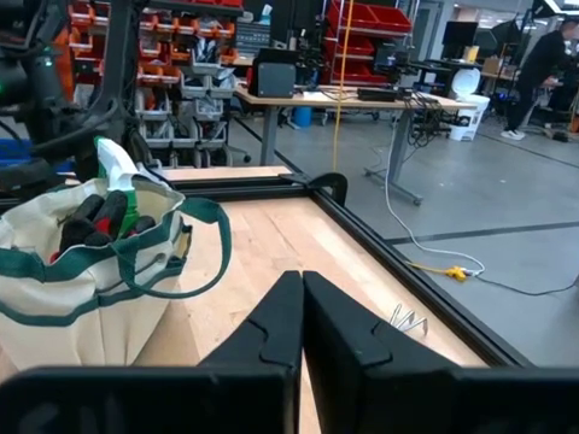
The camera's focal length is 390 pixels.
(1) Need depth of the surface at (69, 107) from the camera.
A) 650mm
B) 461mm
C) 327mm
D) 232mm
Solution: B)
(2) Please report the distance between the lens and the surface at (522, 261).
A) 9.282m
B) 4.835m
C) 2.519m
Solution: C)
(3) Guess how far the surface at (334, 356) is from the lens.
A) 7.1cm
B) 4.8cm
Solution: A)
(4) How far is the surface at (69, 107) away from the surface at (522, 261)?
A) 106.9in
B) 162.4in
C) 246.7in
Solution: A)
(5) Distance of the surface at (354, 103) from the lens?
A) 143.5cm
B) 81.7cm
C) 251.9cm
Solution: C)
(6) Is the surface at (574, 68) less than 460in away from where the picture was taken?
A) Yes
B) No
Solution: A)
